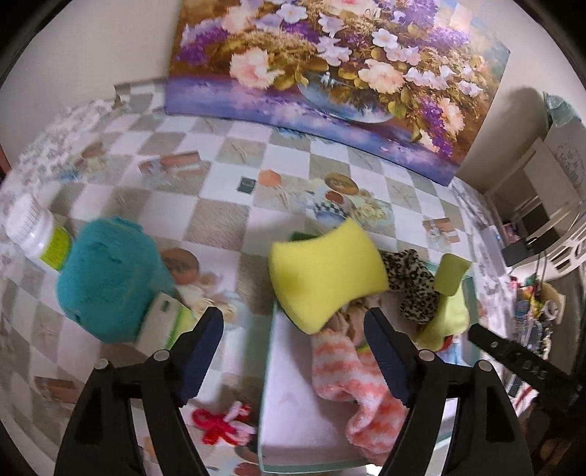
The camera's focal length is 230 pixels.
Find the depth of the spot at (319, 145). 34.2 cm.
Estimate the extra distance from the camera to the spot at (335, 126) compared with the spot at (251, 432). 19.7 cm.
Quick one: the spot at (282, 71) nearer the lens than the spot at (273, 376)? No.
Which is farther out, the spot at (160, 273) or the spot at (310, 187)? The spot at (310, 187).
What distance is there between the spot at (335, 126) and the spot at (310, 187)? 14.3 cm.
